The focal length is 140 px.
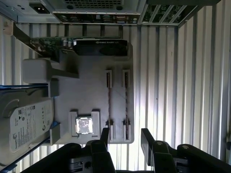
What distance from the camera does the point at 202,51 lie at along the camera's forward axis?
1.003 ft

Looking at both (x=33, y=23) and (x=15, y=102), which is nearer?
(x=15, y=102)

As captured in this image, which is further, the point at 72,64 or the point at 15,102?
the point at 72,64

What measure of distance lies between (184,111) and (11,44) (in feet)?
1.342

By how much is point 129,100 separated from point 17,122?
20.1cm

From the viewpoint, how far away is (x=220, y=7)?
302 mm

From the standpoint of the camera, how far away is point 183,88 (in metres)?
0.309

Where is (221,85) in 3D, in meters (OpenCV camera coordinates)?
(0.231, -0.006, 0.309)

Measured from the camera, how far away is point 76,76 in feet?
0.952

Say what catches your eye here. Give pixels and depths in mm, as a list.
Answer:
- gray holder [90,97]: 303 mm

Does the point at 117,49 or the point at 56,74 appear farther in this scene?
the point at 117,49

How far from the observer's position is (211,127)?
312 mm

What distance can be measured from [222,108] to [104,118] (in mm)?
259

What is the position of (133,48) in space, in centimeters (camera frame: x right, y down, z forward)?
(3.8, -8.5, 30.4)

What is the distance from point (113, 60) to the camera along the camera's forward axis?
300 mm

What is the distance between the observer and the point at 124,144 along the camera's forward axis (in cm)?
31.5

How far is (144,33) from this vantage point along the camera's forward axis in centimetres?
30.3

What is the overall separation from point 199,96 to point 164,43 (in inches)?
5.42
